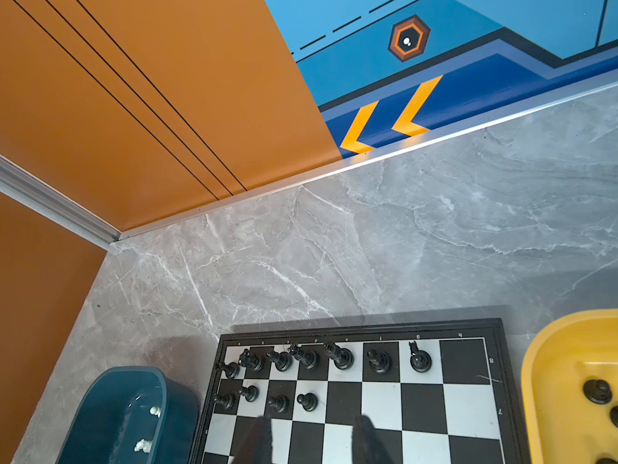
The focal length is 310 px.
Along the line the hand is pointing, how far ahead of the fingertips does the yellow tray at x=558, y=417 lie in m? No need to be exact. Leave out the unit.
0.09

In the left-right direction, how far is the yellow tray at x=558, y=417 from the fingers in m? No need to be exact.
right by 0.18

hmm, the board at x=429, y=417... left of my hand or right?
right

How far am I from the black pawns at x=276, y=402, measured at the fingertips in m? No need to be exact. Leave out the unit.
0.23

How far ahead of your fingertips is the board at x=429, y=417, counting only the way the gripper faces in m? No need to be exact. Leave out the unit.
0.11

